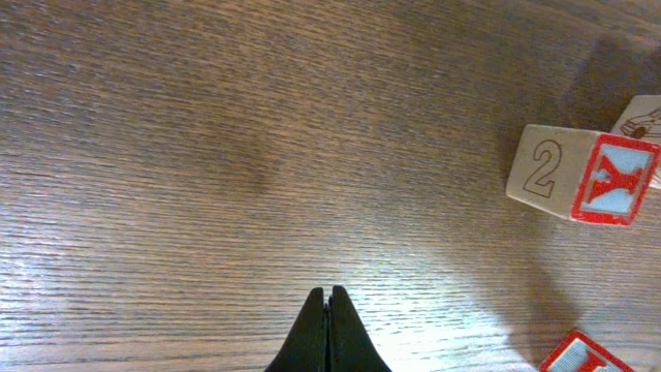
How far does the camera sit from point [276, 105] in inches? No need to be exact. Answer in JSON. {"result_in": 4}
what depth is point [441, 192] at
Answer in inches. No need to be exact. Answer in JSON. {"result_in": 5}
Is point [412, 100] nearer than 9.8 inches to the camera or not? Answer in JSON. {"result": true}
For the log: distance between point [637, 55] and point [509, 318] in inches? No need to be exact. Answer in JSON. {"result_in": 5}
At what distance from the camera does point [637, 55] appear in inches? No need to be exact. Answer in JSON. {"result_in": 5}
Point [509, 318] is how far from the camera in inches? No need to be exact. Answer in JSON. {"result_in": 6}
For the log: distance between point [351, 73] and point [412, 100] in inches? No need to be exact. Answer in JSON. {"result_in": 1}
